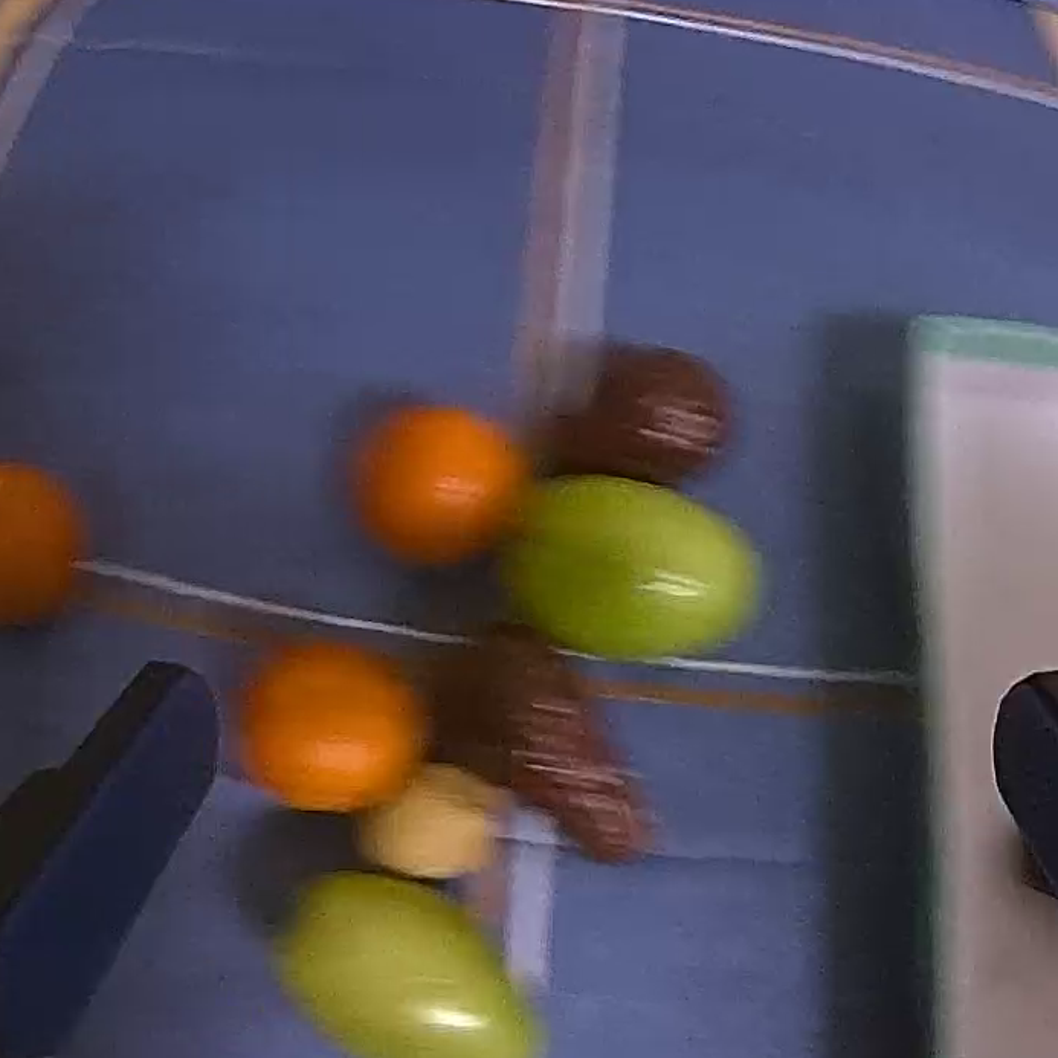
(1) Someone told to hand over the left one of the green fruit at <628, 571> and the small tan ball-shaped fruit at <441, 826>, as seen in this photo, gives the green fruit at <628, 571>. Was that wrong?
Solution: yes
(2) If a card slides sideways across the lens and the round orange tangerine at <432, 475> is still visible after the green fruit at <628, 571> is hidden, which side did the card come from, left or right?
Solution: right
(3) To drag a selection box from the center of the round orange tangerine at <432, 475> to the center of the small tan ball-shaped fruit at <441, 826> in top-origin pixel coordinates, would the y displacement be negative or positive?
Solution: positive
